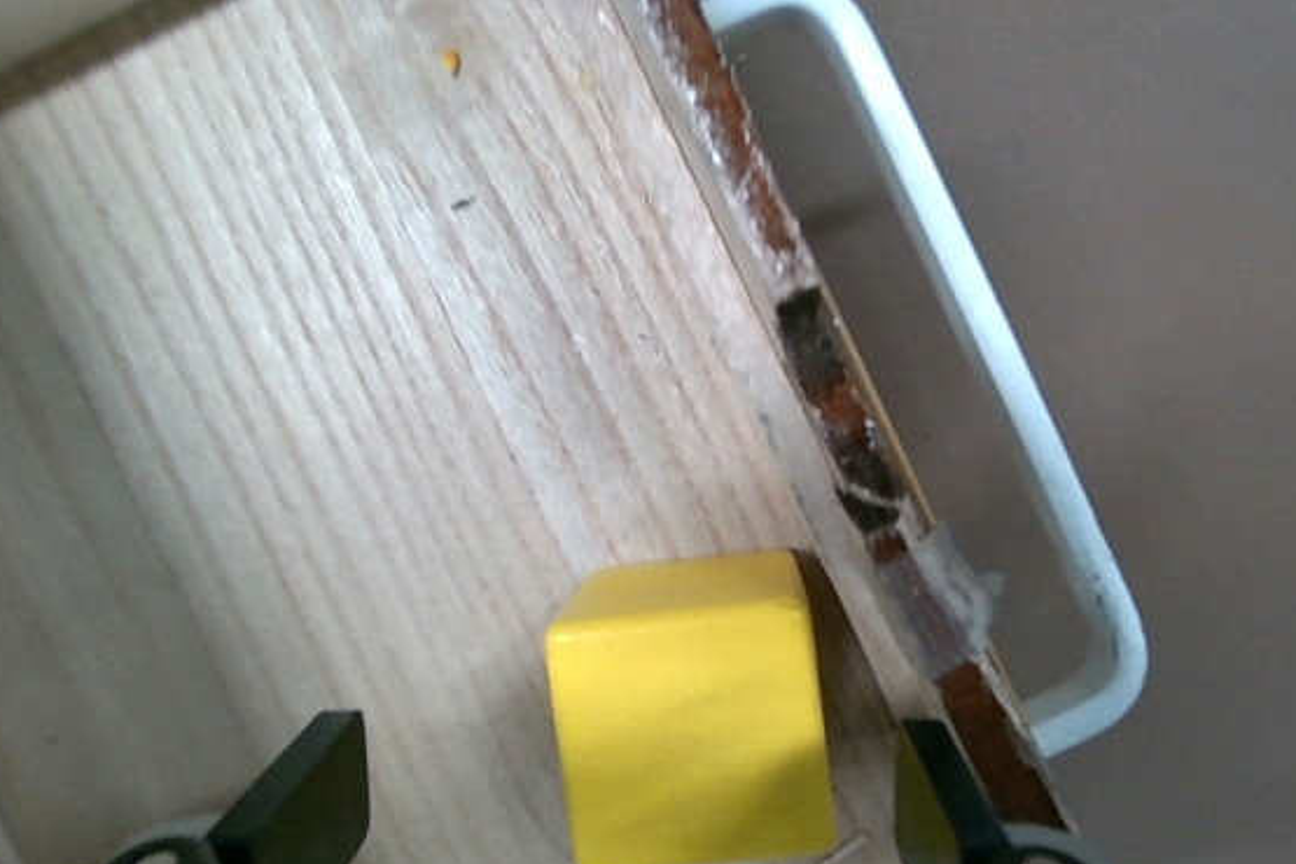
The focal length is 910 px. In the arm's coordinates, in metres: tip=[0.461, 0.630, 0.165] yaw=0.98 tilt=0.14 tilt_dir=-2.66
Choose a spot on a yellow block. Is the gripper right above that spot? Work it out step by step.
Yellow block: at (680, 664)
Spot straight below the gripper: (641, 736)
Gap right in the picture ≈ 0.008 m
Gap up in the picture ≈ 0.014 m
Picture right, in the arm's axes = (cos(yaw), sin(yaw)) = (cos(0.98), sin(0.98)) = (0.557, 0.830)
Picture up, in the arm's axes = (-sin(yaw), cos(yaw)) = (-0.830, 0.557)
Move = gap right × picture right + gap up × picture up = 0.008 × (0.557, 0.830) + 0.014 × (-0.830, 0.557) = (-0.007, 0.014) m
New position = tip + move = (0.461, 0.630) + (-0.007, 0.014) = (0.454, 0.644) m
Distance to move = √((-0.007)² + 0.014²) = 0.016 m
Lined up (within 0.02 m)? 0.016 < 0.02, so yes
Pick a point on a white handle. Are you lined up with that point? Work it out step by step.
White handle: at (1070, 713)
Spot straight below the gripper: (641, 736)
Gap right in the picture ≈ 0.083 m
Gap up in the picture ≈ -0.002 m
Picture right, in the arm's axes = (cos(yaw), sin(yaw)) = (cos(0.98), sin(0.98)) = (0.557, 0.830)
Picture up, in the arm's axes = (-sin(yaw), cos(yaw)) = (-0.830, 0.557)
Move = gap right × picture right + gap up × picture up = 0.083 × (0.557, 0.830) + (-0.002) × (-0.830, 0.557) = (0.048, 0.068) m
New position = tip + move = (0.461, 0.630) + (0.048, 0.068) = (0.509, 0.698) m
Distance to move = √(0.048² + 0.068²) = 0.083 m
Lined up (within 0.02 m)? 0.083 ≥ 0.02, so no
